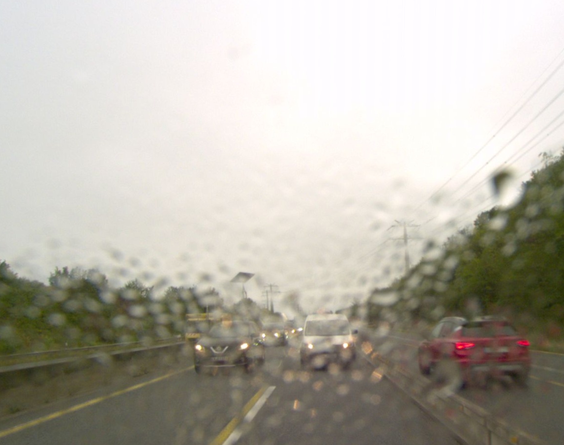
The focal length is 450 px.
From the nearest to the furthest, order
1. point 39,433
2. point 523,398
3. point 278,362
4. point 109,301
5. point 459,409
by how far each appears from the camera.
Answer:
point 459,409 < point 523,398 < point 39,433 < point 278,362 < point 109,301

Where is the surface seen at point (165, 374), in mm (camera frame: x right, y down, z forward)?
(-3993, 5292, 15212)

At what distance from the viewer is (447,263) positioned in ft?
160

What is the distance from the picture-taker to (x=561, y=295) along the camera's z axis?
22.1 metres

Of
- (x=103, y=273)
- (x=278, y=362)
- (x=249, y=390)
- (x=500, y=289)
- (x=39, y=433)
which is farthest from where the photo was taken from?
(x=103, y=273)

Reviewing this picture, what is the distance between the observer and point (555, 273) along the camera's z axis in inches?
927

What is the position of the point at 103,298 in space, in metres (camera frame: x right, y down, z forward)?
(-26.46, 11.87, 68.90)

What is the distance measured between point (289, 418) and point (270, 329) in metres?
23.8

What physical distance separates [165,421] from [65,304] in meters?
57.4

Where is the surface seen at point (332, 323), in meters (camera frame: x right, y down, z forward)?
(1.84, 3.63, 15.54)

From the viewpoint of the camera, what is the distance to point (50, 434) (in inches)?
276

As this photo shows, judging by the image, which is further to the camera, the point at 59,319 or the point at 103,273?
the point at 103,273

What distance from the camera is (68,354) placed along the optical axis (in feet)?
138

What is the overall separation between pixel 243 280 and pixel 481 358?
127ft

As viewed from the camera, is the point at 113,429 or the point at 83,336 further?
the point at 83,336

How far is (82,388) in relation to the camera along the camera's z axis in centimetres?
1103

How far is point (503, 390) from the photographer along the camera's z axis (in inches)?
240

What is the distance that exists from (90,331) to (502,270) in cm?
4697

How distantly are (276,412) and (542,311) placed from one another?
22.8 meters

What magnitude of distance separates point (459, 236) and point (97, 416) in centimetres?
6252

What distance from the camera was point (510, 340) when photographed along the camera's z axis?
21.3 feet

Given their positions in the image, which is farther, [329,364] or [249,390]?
[329,364]

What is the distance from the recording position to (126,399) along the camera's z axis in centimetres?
1011
